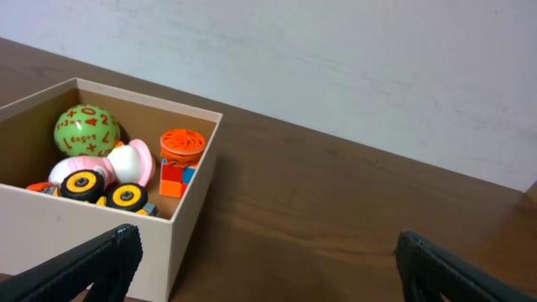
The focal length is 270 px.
If I wanted my jaws lined up with the light green ball, how far would I slide sideways?
7.6 inches to the left
For this image, determine the depth of the light green ball.
11.4 inches
